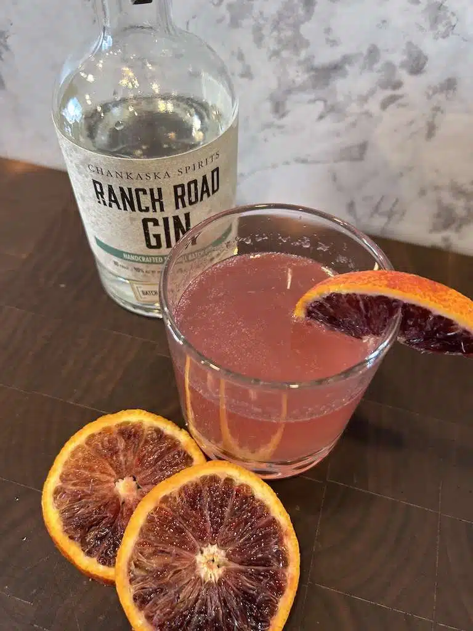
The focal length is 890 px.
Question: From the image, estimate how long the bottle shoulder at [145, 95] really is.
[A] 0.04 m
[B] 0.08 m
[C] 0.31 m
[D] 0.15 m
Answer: B

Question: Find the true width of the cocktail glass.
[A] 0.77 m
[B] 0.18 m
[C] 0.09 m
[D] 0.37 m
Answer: C

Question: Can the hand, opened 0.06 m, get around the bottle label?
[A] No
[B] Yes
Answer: A

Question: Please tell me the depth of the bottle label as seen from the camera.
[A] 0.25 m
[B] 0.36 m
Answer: B

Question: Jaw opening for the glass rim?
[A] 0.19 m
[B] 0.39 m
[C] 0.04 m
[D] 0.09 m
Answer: D

